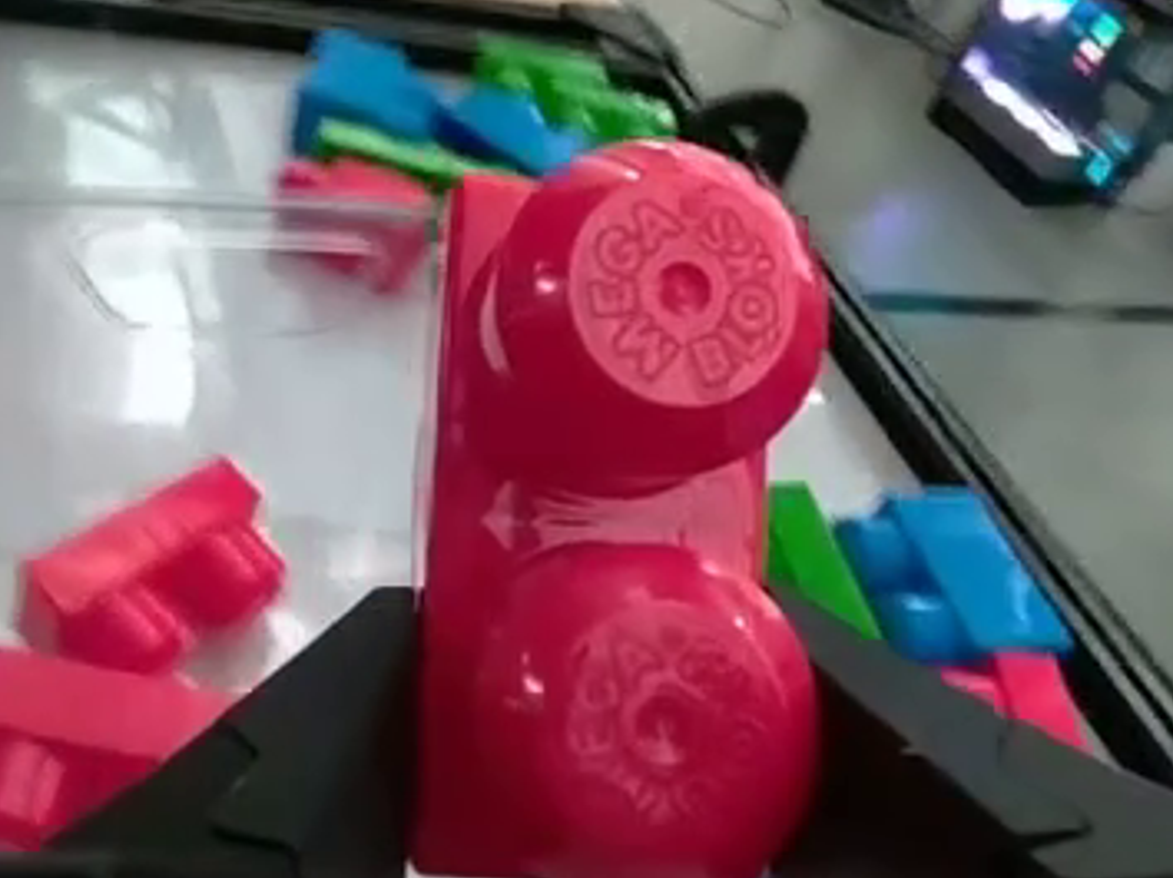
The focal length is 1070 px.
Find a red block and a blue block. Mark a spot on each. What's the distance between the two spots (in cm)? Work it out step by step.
Red block: at (173, 568), depth ≈ 27.4 cm
Blue block: at (366, 87), depth ≈ 48.0 cm
Difference in the image plane ≈ 19.9 cm
Depth difference = 48.0 − 27.4 = 20.6 cm
Total distance = √(difference in the image plane² + depth difference²) = √(19.9² + 20.6²) = 28.6 cm
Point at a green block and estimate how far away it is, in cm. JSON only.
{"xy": [800, 554], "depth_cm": 33.9}
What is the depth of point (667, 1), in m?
3.361
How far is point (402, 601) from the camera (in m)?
0.100
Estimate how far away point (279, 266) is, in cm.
43.0
